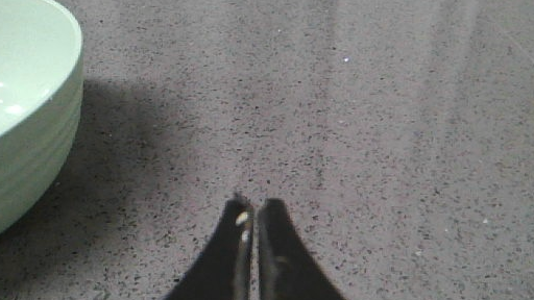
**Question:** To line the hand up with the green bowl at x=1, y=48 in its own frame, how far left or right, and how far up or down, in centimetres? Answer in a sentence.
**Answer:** It's 17.0 cm left and 2.1 cm down.

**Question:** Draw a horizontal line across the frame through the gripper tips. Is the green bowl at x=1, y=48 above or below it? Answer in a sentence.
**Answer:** In the frame, the green bowl at x=1, y=48 is above the gripper tips.

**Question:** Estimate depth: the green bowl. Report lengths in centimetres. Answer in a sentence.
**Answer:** The depth is 34.7 cm.

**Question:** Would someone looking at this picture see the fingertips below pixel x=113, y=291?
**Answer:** No.

